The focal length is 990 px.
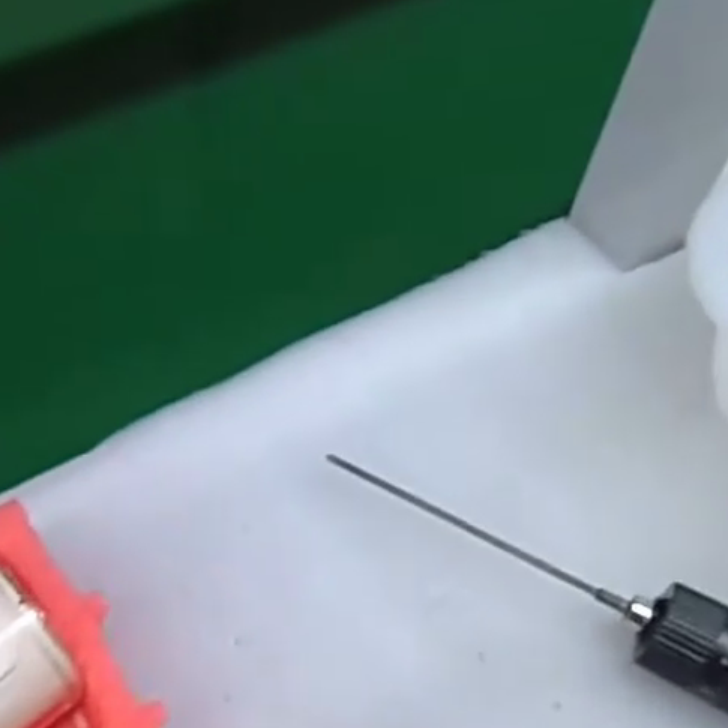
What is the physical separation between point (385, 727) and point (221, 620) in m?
0.072

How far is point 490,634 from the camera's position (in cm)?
36.7

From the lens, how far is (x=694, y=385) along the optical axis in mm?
430

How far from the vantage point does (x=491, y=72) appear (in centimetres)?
69.7

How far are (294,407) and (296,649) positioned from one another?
0.104m

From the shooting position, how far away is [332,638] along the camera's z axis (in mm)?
365

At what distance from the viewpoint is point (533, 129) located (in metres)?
0.711

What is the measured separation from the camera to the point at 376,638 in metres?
0.366

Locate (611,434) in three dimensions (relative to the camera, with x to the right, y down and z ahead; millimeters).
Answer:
(102, 31, 419)

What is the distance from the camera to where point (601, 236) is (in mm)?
474

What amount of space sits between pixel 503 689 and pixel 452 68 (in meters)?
0.457

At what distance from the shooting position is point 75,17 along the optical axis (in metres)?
0.793

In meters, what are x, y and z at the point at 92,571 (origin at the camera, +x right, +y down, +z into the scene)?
(-0.102, 0.078, 0.359)

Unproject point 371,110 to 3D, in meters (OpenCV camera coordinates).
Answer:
(0.003, -0.164, 0.683)

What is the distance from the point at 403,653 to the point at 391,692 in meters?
0.016

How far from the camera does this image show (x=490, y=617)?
37.0 cm
